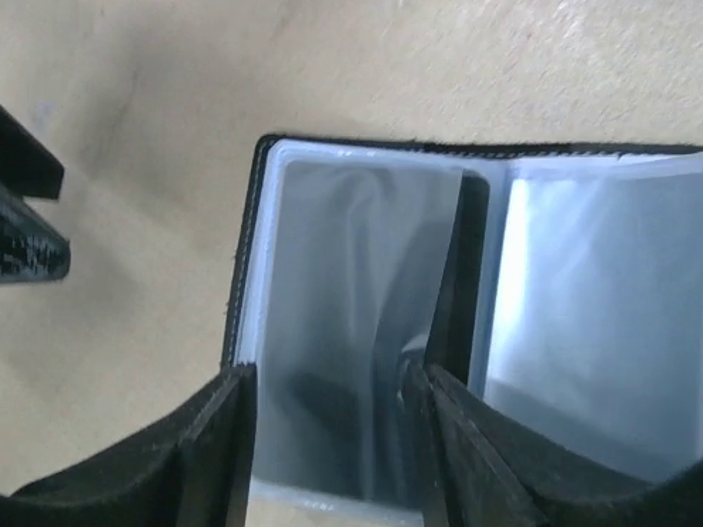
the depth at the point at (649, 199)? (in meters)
About 0.140 meters.
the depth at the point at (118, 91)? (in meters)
About 0.246 meters.
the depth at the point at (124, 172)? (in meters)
About 0.241 meters.
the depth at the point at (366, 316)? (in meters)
About 0.161 meters.
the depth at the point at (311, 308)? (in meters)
About 0.166 meters.
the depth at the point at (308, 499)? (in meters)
About 0.164 meters.
